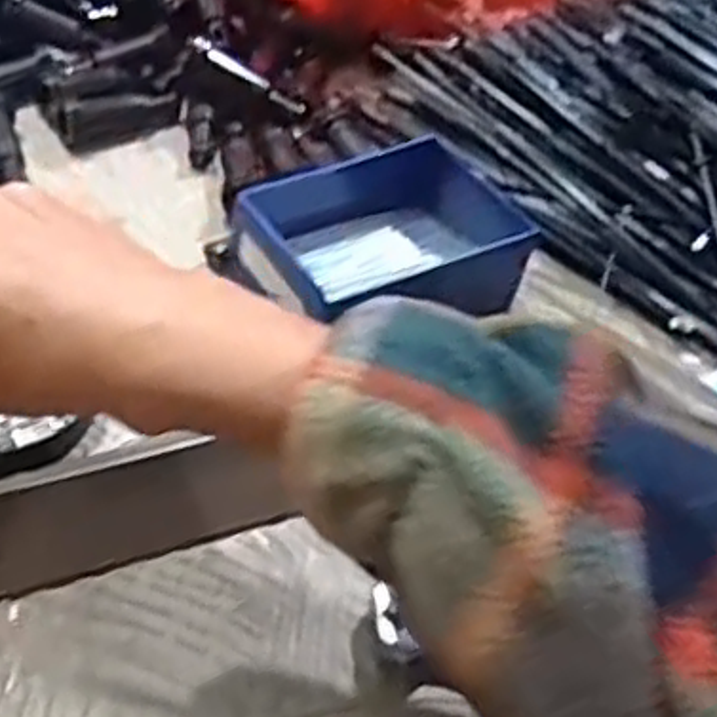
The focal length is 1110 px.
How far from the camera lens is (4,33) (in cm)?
56.4

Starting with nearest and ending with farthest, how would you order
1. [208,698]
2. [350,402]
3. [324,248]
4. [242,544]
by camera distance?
[350,402] < [208,698] < [242,544] < [324,248]

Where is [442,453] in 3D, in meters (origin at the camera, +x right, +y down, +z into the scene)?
(0.020, 0.024, 0.286)

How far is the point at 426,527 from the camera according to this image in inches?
11.34

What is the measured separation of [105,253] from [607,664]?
6.71 inches

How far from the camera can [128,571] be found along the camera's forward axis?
387 millimetres

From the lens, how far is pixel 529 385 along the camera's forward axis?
0.29 m

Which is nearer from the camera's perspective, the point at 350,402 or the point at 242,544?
the point at 350,402

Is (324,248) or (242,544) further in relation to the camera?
(324,248)

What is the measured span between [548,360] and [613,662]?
0.247 feet

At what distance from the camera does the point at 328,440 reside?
29.1 centimetres

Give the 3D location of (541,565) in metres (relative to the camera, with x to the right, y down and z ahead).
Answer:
(0.043, 0.049, 0.277)

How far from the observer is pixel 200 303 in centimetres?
30.8

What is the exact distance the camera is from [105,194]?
1.739ft

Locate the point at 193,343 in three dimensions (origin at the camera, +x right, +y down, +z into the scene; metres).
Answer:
(-0.045, -0.004, 0.296)

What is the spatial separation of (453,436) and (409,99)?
0.36 m

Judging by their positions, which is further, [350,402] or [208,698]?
[208,698]

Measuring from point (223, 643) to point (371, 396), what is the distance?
5.10 inches

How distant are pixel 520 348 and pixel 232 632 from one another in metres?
0.15

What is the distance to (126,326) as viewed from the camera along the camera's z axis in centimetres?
29.6

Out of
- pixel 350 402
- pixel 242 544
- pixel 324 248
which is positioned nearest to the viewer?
pixel 350 402

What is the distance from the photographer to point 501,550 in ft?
0.92

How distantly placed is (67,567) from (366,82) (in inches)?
13.90
